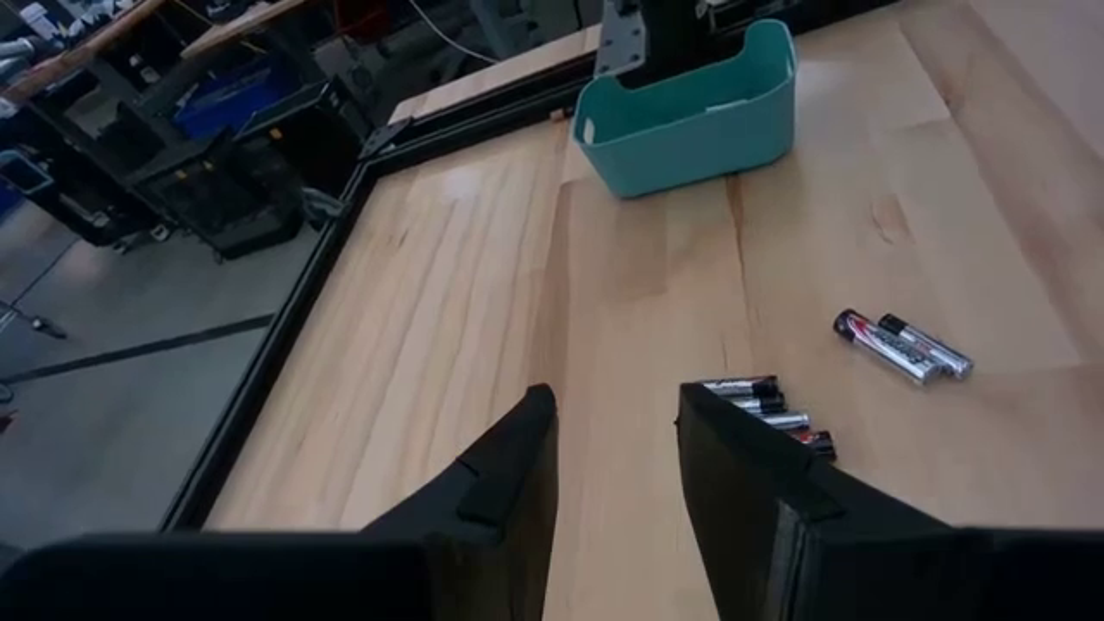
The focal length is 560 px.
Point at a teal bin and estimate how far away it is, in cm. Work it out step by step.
Position in the image: (683, 130)
Edges: (587, 154), (793, 81)
Size in pixels = sqrt((793 - 587)**2 + (154 - 81)**2) = 219 px
Physical size ~ 13.7 cm
Depth = focal length * physical size / size in pixels = 560 * 13.7 / 219 = 35.0 cm
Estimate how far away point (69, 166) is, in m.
3.240
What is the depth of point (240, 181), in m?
2.547
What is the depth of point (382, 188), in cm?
63.0
